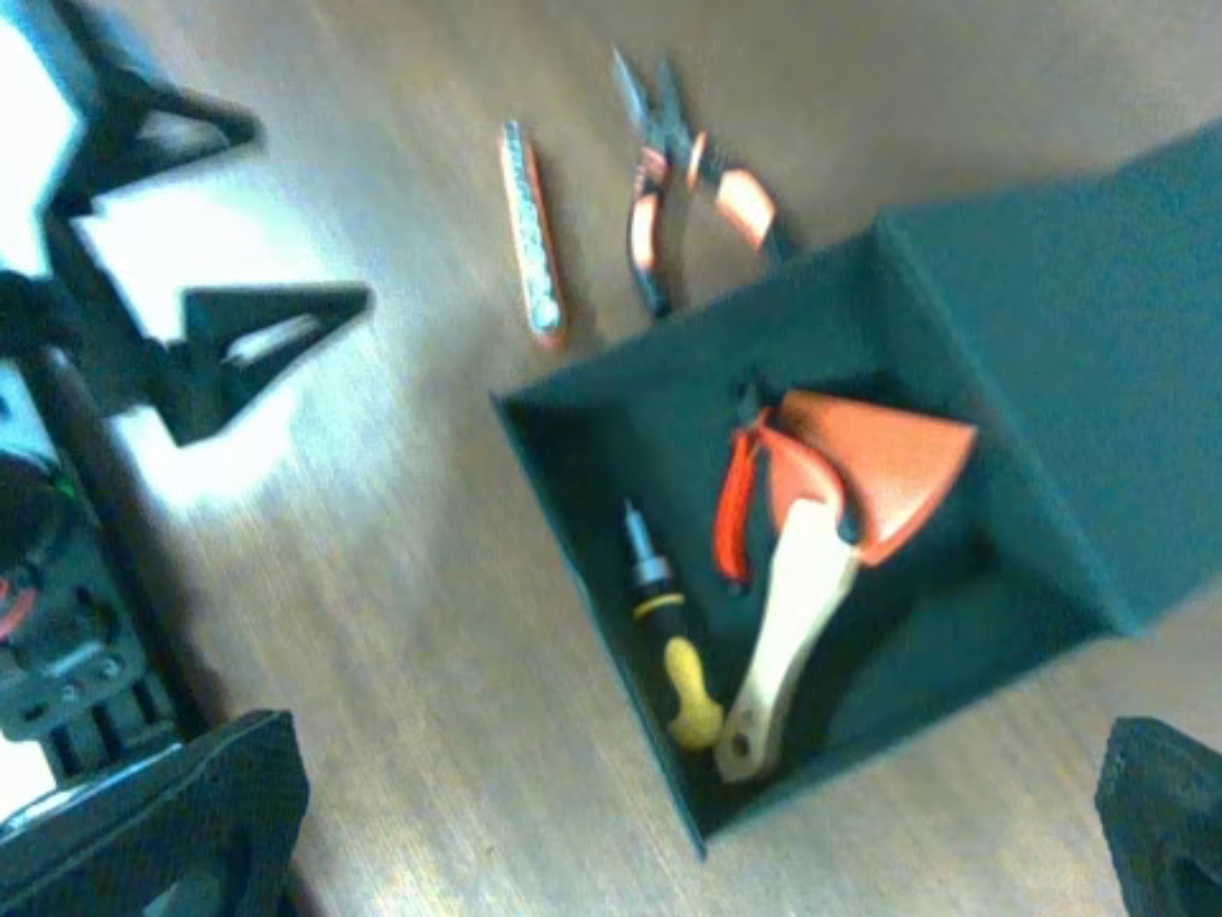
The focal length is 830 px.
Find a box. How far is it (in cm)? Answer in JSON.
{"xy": [1111, 314], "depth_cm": 40.5}
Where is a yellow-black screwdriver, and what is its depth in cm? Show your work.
Position in the image: (660, 612)
Endpoints: (631, 502), (703, 748)
Size in the image = √((703 − 631)² + (748 − 502)²) = 256 px
Real size ≈ 12.2 cm
Distance = focal length × real size / size in the image = 830 × 12.2 / 256 = 39.6 cm
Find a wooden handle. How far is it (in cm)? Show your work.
Position in the image: (813, 564)
Endpoints: (751, 777), (830, 508)
Size in the image = √((830 − 751)² + (777 − 508)²) = 280 px
Real size ≈ 12.5 cm
Distance = focal length × real size / size in the image = 830 × 12.5 / 280 = 37.1 cm
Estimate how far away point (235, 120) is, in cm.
34.5
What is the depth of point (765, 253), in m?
0.450
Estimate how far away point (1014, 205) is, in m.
0.415
